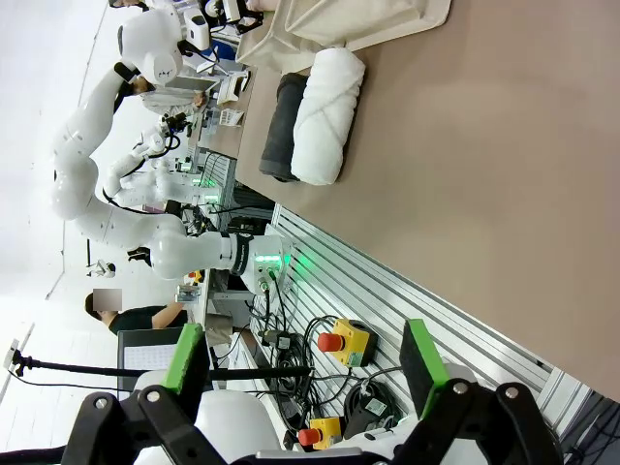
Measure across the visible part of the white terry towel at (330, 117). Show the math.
True span: about 8.5 cm
Endpoints: (298, 109), (351, 122)
Span in the image = sqrt((351 - 298)^2 + (122 - 109)^2) = 55 px
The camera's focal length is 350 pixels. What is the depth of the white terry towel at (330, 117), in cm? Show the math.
Distance from the camera = focal length * true span / span in the image = 350 * 8.5 / 55 = 54.1 cm
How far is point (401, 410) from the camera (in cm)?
57.1
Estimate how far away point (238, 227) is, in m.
2.134
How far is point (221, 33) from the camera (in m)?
1.956
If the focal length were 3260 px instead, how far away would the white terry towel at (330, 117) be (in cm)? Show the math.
Distance from the camera = focal length * true span / span in the image = 3260 * 8.5 / 55 = 503.8 cm
